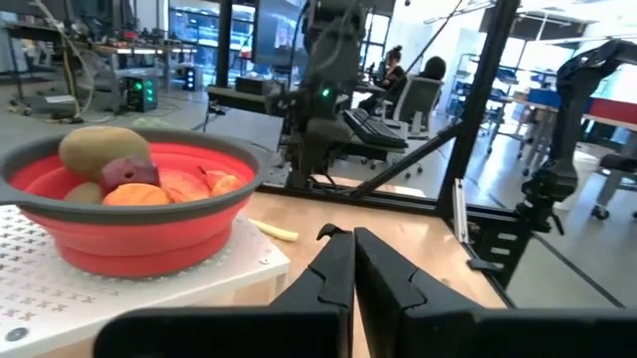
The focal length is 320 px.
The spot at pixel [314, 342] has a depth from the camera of 1.4 inches.
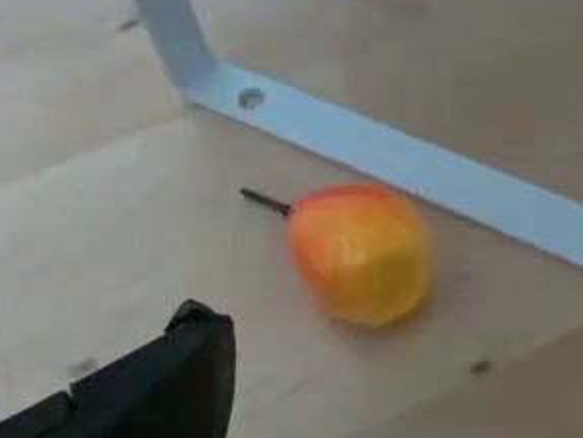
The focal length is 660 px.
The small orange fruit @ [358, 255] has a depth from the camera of 5.0 inches.
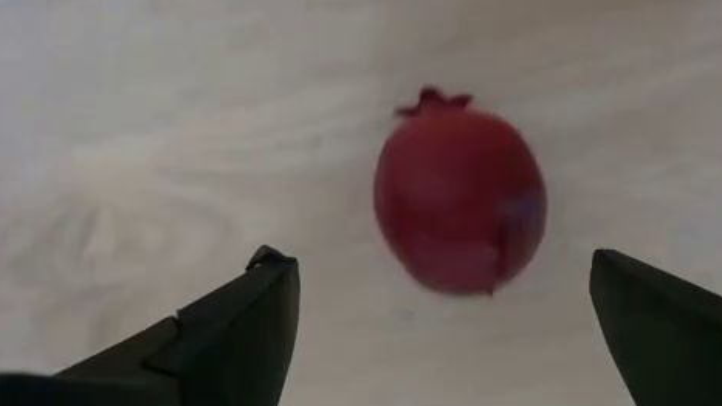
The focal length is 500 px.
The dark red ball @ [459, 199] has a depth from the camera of 4.7 inches.
